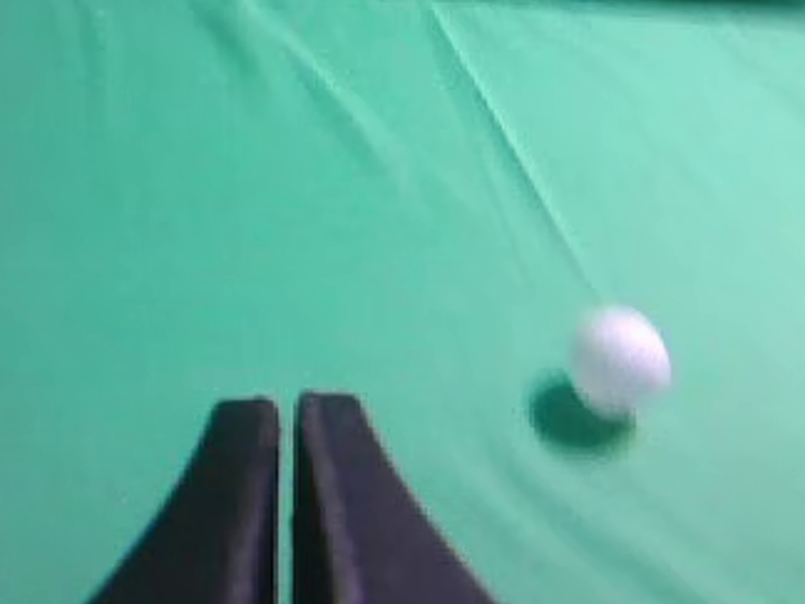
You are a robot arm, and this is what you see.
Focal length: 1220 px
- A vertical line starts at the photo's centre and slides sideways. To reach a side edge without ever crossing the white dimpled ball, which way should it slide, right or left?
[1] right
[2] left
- [2]
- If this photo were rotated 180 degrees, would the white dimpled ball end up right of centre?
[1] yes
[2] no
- [2]
